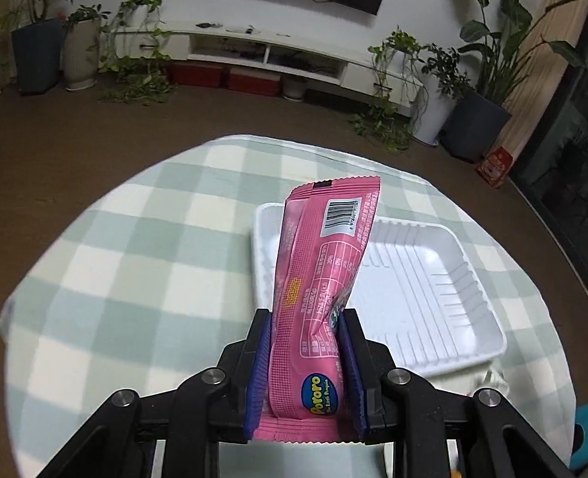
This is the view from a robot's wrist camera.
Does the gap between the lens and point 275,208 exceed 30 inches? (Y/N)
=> N
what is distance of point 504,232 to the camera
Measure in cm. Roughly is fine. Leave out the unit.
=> 155
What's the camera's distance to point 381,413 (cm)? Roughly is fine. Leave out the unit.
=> 6
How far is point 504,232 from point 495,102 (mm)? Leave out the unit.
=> 994
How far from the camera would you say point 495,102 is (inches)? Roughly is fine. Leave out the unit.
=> 67
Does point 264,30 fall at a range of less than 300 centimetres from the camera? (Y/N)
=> Y
